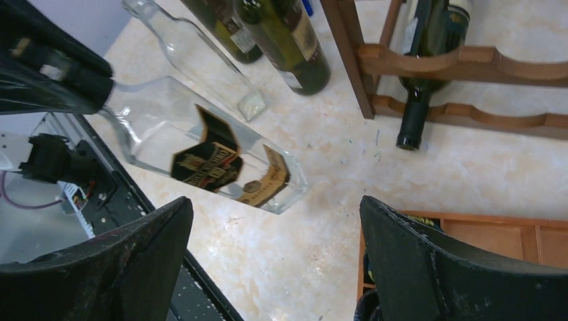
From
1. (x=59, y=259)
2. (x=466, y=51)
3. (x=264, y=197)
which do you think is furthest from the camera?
(x=264, y=197)

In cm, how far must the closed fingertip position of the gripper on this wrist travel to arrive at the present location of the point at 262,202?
17.3

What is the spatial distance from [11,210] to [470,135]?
1.005 m

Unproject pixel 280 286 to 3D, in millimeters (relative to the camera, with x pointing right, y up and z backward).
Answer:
(-6, -179, -415)

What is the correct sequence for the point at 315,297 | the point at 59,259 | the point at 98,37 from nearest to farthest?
1. the point at 59,259
2. the point at 315,297
3. the point at 98,37

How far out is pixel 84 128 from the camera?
0.704 metres

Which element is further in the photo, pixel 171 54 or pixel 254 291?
pixel 254 291

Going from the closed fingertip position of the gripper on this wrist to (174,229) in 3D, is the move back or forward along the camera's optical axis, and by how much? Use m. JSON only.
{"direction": "back", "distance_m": 0.028}

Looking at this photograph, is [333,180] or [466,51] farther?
[333,180]

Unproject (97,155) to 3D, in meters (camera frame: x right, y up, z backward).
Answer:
(-0.423, 0.016, -0.650)

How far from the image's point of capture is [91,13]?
2.389ft

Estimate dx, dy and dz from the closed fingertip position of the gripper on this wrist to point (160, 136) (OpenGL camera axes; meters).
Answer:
(-0.091, 0.040, -0.073)

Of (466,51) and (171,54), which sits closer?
(466,51)

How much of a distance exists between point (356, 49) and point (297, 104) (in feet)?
0.677

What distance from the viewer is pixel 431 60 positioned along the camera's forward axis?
0.927 feet

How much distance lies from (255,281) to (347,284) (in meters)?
0.137

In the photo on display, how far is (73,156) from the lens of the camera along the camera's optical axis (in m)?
0.597

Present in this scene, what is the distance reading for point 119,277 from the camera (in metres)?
0.080

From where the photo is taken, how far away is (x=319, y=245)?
0.409 metres

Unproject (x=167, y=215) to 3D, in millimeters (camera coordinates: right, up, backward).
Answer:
(-46, -21, -114)

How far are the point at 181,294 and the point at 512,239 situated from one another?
0.470 meters

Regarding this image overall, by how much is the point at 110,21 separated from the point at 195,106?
2.394ft

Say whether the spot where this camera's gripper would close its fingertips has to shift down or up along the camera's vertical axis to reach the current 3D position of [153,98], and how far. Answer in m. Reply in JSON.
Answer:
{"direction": "up", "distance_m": 0.070}

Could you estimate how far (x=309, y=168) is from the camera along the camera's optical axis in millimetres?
447

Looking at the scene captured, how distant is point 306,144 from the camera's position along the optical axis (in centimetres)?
46.1

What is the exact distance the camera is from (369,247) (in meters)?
0.133

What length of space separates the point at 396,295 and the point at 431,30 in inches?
13.83
